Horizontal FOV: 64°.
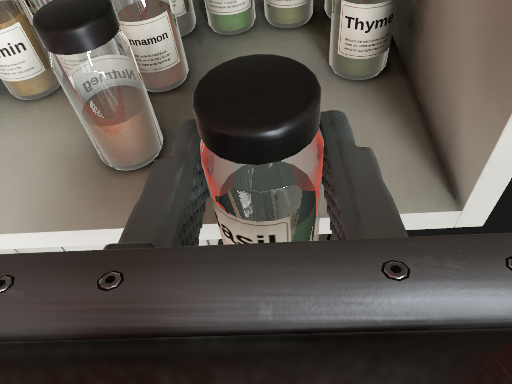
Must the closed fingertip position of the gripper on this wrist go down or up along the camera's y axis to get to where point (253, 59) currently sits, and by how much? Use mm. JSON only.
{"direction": "up", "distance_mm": 20}

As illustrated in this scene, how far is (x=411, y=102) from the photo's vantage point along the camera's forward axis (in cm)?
27.7

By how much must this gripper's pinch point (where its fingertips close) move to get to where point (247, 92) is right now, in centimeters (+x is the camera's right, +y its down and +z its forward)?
(-0.6, -0.7, -4.3)

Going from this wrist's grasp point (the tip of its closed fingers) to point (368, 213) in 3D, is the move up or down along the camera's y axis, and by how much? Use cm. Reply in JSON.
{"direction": "down", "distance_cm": 2.7}

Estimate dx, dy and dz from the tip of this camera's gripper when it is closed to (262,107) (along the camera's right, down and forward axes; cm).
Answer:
(-0.1, -0.2, -4.8)

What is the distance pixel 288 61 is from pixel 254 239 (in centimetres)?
6.1

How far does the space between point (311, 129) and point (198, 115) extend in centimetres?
3.3

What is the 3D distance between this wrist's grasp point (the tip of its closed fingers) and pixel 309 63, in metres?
0.175

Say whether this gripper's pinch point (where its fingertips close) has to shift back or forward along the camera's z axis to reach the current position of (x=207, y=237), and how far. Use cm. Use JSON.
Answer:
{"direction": "forward", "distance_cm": 7.6}

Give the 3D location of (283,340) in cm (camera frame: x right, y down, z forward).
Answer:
(0.4, 2.2, 6.1)

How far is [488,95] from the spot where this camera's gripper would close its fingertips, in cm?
10.6

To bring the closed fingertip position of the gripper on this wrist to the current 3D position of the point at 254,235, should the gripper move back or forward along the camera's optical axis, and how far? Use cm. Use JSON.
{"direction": "back", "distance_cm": 1.8}

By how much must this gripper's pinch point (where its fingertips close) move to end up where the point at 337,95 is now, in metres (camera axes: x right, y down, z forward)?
(0.054, -0.046, 0.126)

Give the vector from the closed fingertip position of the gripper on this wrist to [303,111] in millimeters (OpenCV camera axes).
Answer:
(10, -1, -50)

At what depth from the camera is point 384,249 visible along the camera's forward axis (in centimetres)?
7.5

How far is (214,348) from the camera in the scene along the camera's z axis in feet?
0.198

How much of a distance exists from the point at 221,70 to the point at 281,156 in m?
0.035

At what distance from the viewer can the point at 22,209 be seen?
246 mm

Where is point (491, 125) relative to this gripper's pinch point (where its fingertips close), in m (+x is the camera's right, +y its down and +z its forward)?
(0.102, -0.008, 0.021)

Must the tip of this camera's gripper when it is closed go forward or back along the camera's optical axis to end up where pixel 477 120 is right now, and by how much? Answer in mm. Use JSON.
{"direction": "forward", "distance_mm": 34}
